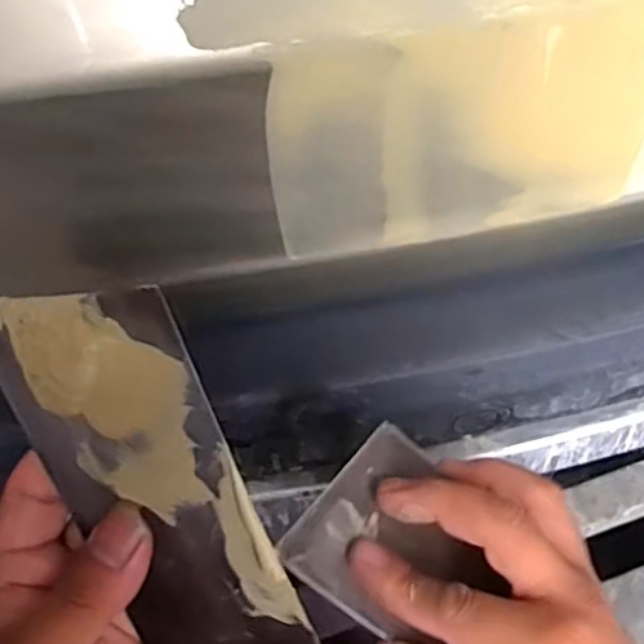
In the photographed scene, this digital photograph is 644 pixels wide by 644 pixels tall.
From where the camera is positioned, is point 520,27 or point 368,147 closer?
point 520,27

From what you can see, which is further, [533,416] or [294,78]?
[533,416]

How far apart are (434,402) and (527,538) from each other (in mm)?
125

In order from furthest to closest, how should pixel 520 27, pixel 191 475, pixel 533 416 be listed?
pixel 533 416
pixel 520 27
pixel 191 475

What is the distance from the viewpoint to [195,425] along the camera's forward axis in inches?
8.76

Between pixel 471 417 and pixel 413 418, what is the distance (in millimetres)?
32

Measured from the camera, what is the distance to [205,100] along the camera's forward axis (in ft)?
0.86

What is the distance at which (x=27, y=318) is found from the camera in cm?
22.7

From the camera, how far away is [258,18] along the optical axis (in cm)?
24.5

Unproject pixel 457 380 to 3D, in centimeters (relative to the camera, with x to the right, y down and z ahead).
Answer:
(7.0, 3.0, 37.4)

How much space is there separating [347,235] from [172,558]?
15.2 centimetres

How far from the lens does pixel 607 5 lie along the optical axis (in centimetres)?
25.1

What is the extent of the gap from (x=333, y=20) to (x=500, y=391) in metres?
0.21

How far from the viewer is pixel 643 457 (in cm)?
97.1

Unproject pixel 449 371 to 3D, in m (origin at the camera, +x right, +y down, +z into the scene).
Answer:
(0.065, 0.025, 0.372)

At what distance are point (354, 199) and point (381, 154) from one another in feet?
0.09

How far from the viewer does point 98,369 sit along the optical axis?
0.735ft

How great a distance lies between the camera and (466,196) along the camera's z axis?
315mm

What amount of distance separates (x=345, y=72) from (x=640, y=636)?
0.83 meters

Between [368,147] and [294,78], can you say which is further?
[368,147]

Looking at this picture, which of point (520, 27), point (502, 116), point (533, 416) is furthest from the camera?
point (533, 416)

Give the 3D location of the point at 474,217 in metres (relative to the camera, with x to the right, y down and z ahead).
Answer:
(0.068, -0.046, 0.327)

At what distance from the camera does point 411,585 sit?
0.877ft
